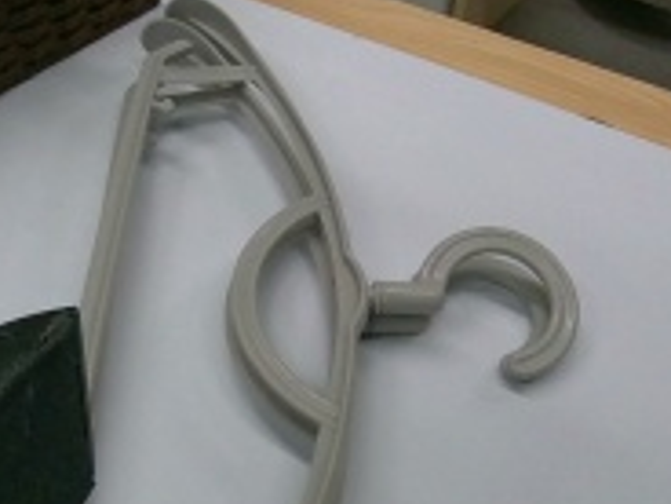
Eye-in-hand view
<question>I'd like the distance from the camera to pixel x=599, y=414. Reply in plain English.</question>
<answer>That's 29.1 cm.</answer>
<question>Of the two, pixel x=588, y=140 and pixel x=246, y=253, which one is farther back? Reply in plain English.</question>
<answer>Pixel x=588, y=140, by depth.</answer>
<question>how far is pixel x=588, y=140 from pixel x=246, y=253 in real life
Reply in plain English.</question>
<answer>I get 20.5 cm.</answer>
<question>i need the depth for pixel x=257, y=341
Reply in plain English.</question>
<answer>I'd say 29.0 cm.</answer>
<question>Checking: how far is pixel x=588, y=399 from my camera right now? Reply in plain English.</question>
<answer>Close to 29.7 cm.</answer>
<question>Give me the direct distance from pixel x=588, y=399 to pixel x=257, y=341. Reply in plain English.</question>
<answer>Straight line: 12.7 cm.</answer>
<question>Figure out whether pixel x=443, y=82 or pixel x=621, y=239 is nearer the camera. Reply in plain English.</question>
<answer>Pixel x=621, y=239 is closer.</answer>
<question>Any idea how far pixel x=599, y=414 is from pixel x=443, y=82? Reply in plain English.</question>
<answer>It's about 23.0 cm.</answer>
